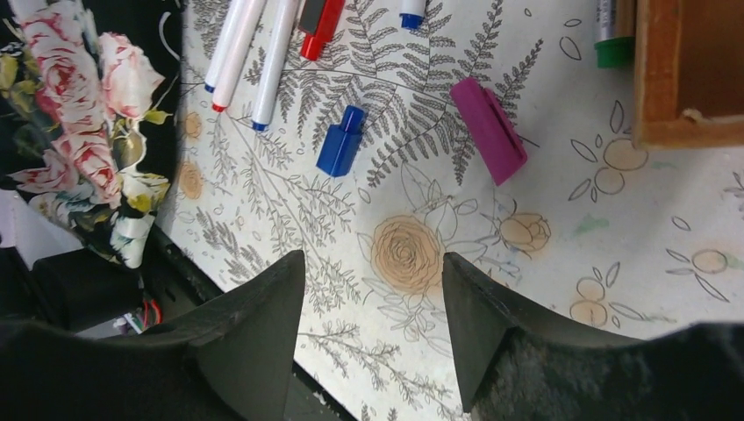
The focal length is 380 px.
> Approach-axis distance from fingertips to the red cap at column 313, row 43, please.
Around 9.4 cm
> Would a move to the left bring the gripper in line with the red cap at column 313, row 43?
Yes
